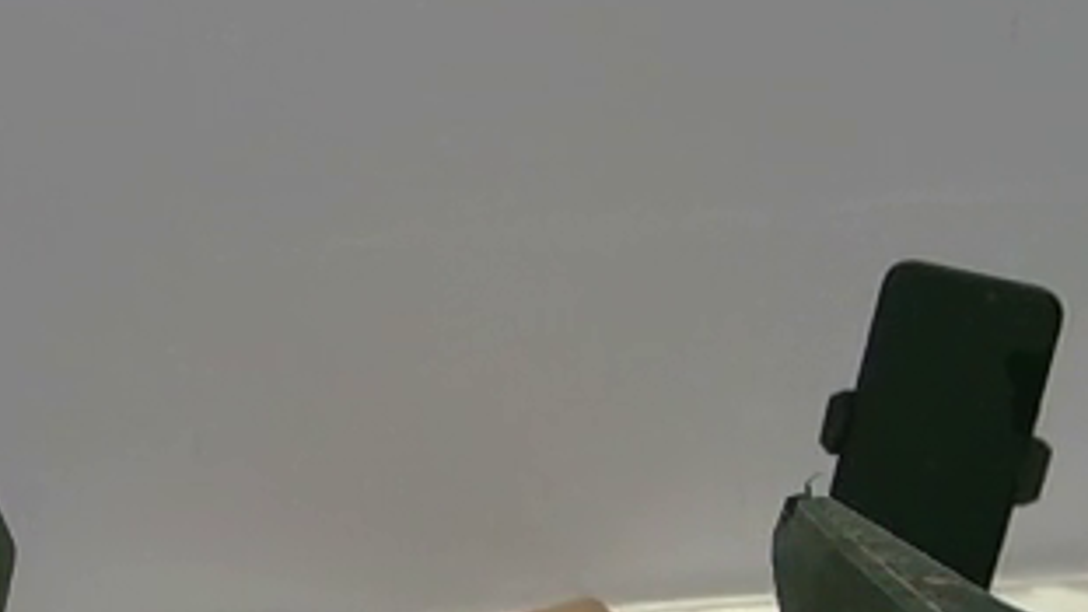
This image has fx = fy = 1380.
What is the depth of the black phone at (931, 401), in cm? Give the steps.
Physical size ≈ 7.8 cm
Endpoints: (863, 372), (1049, 452)
Size in the image = √((1049 - 863)² + (452 - 372)²) = 202 px
Depth = focal length · physical size / size in the image = 1380 · 7.8 / 202 = 53.3 cm
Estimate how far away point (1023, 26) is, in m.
0.683
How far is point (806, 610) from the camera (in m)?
0.139
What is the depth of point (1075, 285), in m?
0.742
